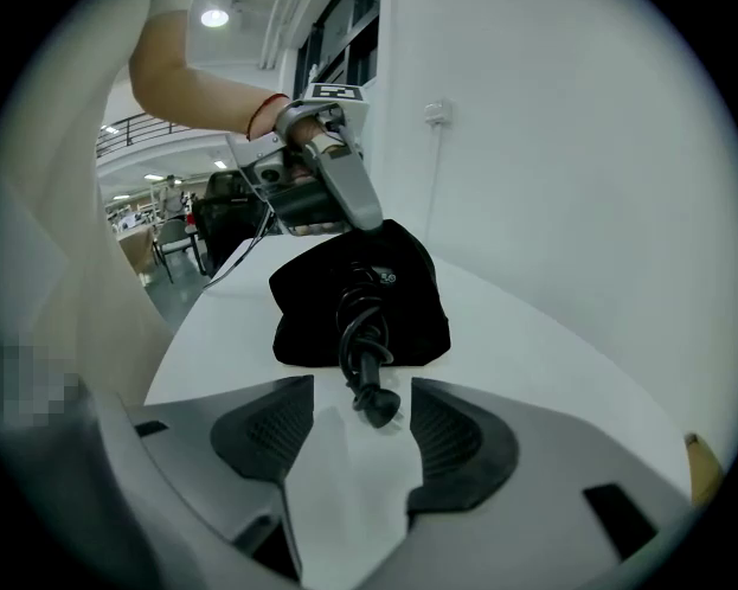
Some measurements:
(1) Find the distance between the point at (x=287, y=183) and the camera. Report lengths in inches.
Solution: Roughly 6.3 in
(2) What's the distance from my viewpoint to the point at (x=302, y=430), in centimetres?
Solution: Roughly 7.9 cm
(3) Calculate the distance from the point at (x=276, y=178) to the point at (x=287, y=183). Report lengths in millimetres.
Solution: Roughly 14 mm
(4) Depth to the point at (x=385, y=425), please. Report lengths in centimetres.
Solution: Roughly 11.9 cm
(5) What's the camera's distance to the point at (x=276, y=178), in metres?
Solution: Roughly 0.146 m
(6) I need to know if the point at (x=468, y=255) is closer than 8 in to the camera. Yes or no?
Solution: No
